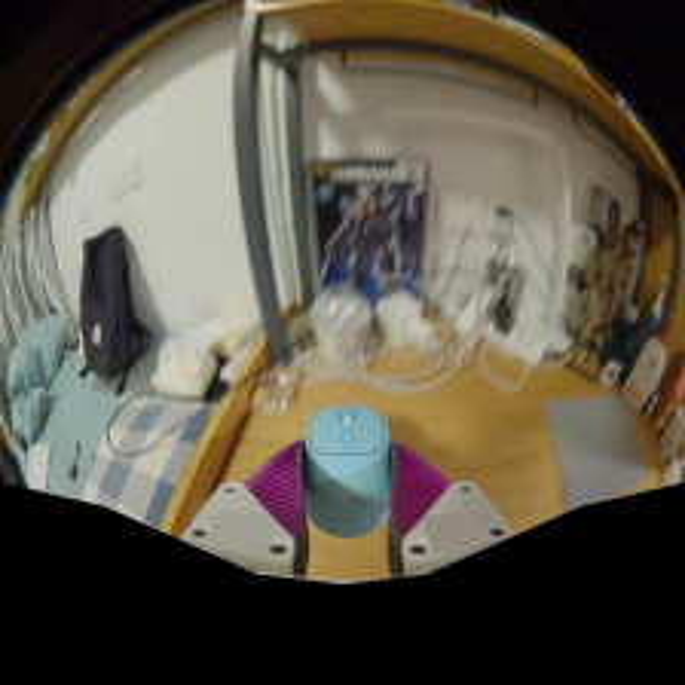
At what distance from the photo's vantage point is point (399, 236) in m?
0.41

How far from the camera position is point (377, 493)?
0.13 metres

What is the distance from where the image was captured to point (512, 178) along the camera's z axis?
0.36 metres

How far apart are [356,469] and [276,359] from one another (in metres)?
0.31

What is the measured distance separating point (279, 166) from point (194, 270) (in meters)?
0.38

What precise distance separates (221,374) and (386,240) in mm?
417

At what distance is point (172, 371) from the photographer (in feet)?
1.62

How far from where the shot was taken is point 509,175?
0.35 m

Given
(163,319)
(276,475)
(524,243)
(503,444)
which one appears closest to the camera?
(276,475)

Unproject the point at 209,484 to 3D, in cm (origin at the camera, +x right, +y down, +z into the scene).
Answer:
(-15.9, 17.1, 25.6)

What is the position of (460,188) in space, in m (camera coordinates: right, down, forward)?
(0.216, -0.283, 0.399)

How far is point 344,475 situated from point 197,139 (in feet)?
2.25

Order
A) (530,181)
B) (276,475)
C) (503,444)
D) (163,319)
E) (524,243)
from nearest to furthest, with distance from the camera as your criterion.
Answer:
1. (276,475)
2. (503,444)
3. (530,181)
4. (524,243)
5. (163,319)

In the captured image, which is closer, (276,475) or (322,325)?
(276,475)

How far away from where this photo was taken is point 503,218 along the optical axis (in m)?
0.40

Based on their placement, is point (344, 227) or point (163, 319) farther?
point (163, 319)

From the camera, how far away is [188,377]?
486 mm

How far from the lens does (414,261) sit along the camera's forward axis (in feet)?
1.42

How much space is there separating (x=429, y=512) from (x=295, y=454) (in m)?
0.08

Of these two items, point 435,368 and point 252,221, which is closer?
point 252,221

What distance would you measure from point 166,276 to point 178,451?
55.3 cm

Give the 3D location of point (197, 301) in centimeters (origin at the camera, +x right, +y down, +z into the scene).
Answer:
(-41.8, -11.6, 68.2)

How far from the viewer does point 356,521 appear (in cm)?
13.2
